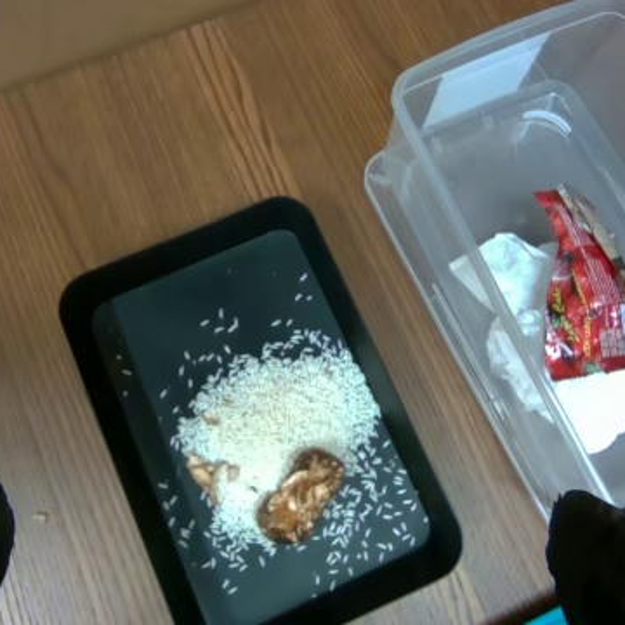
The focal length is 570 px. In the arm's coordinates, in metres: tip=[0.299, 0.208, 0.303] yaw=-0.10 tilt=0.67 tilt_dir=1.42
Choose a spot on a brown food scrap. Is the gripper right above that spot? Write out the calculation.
Brown food scrap: at (290, 511)
Spot straight below the gripper: (261, 456)
Offset right in the image ≈ 0.021 m
Offset up in the image ≈ -0.035 m
Image right, in the arm's axes = (cos(yaw), sin(yaw)) = (cos(-0.10), sin(-0.10)) = (0.995, -0.100)
Image up, in the arm's axes = (-sin(yaw), cos(yaw)) = (0.100, 0.995)
Move = offset right × image right + offset up × image up = 0.021 × (0.995, -0.100) + (-0.035) × (0.100, 0.995) = (0.017, -0.037) m
Goal = tip + move = (0.299, 0.208) + (0.017, -0.037) = (0.316, 0.171) m
Distance to move = √(0.017² + (-0.037)²) = 0.041 m
Lined up (within 0.02 m)? 0.041 ≥ 0.02, so no
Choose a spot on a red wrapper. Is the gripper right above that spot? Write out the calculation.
Red wrapper: at (599, 337)
Spot straight below the gripper: (261, 456)
Offset right in the image ≈ 0.215 m
Offset up in the image ≈ 0.078 m
Image right, in the arm's axes = (cos(yaw), sin(yaw)) = (cos(-0.10), sin(-0.10)) = (0.995, -0.100)
Image up, in the arm's axes = (-sin(yaw), cos(yaw)) = (0.100, 0.995)
Move = offset right × image right + offset up × image up = 0.215 × (0.995, -0.100) + 0.078 × (0.100, 0.995) = (0.222, 0.056) m
Goal = tip + move = (0.299, 0.208) + (0.222, 0.056) = (0.521, 0.264) m
Distance to move = √(0.222² + 0.056²) = 0.229 m
Lined up (within 0.02 m)? 0.229 ≥ 0.02, so no
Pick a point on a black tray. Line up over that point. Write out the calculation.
Black tray: at (236, 268)
Spot straight below the gripper: (261, 456)
Offset right in the image ≈ -0.021 m
Offset up in the image ≈ 0.137 m
Image right, in the arm's axes = (cos(yaw), sin(yaw)) = (cos(-0.10), sin(-0.10)) = (0.995, -0.100)
Image up, in the arm's axes = (-sin(yaw), cos(yaw)) = (0.100, 0.995)
Move = offset right × image right + offset up × image up = -0.021 × (0.995, -0.100) + 0.137 × (0.100, 0.995) = (-0.007, 0.138) m
Goal = tip + move = (0.299, 0.208) + (-0.007, 0.138) = (0.292, 0.346) m
Distance to move = √((-0.007)² + 0.138²) = 0.138 m
Lined up already (within 0.02 m)? 0.138 ≥ 0.02, so no
